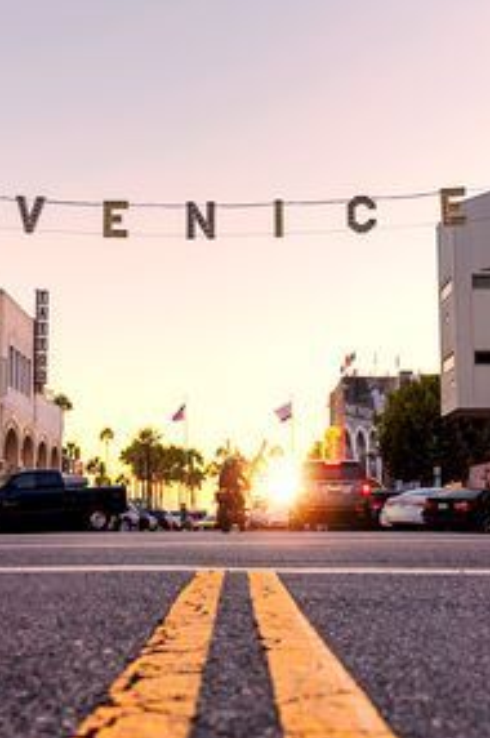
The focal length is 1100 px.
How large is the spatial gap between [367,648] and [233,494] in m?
21.9

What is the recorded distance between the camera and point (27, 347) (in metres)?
52.0

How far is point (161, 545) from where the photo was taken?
11088 millimetres

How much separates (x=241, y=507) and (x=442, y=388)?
34505 mm

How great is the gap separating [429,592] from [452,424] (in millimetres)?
56533

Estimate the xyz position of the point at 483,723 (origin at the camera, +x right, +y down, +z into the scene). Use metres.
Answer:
(0.48, 0.72, 2.24)

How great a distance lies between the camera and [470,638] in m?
3.58

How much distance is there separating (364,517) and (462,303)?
3156cm

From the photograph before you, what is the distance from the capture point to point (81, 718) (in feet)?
7.26

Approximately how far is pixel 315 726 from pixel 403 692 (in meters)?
0.52

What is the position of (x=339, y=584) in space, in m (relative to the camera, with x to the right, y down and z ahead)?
(0.48, 1.11, 5.69)

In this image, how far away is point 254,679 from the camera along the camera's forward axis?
2.67 metres

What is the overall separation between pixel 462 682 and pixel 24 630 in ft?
5.18

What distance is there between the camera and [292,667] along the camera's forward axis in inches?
112

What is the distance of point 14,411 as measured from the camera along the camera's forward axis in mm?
48857

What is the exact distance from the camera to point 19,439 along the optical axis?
166ft

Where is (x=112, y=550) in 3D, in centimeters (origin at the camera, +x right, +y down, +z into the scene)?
(-113, 155, 937)

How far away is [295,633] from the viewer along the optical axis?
11.7 ft
